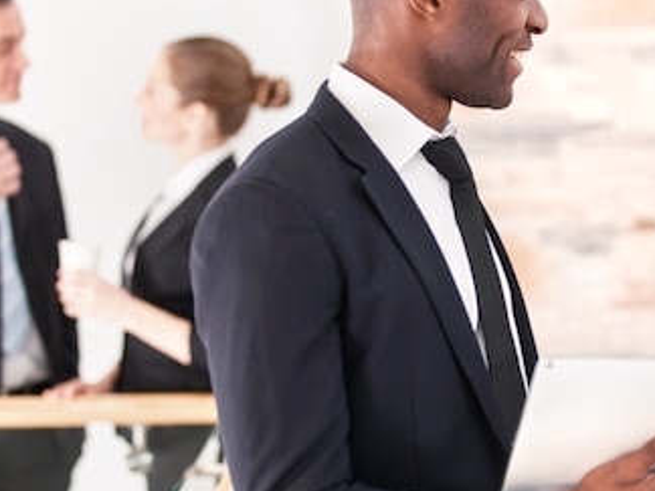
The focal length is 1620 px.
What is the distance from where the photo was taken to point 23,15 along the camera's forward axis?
4738 millimetres

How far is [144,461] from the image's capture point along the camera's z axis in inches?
140

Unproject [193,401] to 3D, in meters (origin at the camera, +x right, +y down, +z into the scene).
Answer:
(-0.34, 0.39, 4.08)

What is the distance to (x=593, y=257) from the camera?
4.58 m

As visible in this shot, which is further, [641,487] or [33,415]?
[33,415]

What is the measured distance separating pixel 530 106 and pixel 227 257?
2991mm

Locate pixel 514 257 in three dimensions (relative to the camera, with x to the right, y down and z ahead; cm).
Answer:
(53, 3, 459)

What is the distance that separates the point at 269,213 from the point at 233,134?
300cm

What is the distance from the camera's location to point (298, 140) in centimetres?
183

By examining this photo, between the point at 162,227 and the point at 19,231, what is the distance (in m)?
0.43

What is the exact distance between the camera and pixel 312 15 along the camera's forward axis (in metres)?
4.71

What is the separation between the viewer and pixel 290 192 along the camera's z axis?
1740mm

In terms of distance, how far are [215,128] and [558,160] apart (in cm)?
100

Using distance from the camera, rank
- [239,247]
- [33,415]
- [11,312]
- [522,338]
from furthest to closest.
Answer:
[11,312] → [33,415] → [522,338] → [239,247]

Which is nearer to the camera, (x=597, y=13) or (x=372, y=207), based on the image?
(x=372, y=207)

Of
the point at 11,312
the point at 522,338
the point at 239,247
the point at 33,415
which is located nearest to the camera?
the point at 239,247

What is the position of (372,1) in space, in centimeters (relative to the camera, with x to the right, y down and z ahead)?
(5, -29, 190)

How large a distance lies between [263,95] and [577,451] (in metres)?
3.10

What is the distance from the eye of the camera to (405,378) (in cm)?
176

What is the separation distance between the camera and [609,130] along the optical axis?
458 cm

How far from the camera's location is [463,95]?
1.91 m

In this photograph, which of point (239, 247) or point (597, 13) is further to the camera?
point (597, 13)

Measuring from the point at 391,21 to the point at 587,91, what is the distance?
2788 millimetres
